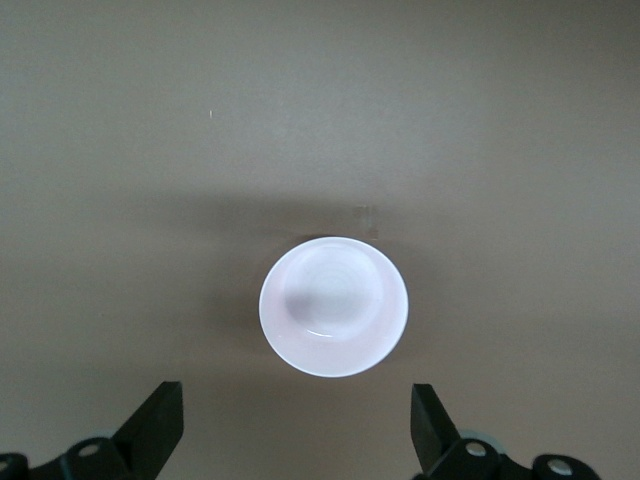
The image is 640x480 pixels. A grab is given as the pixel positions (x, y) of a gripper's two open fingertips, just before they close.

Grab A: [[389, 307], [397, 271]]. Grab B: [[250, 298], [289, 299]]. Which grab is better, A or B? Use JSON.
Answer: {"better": "B", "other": "too_narrow"}

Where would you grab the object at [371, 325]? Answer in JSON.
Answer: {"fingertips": [[374, 292], [411, 286]]}

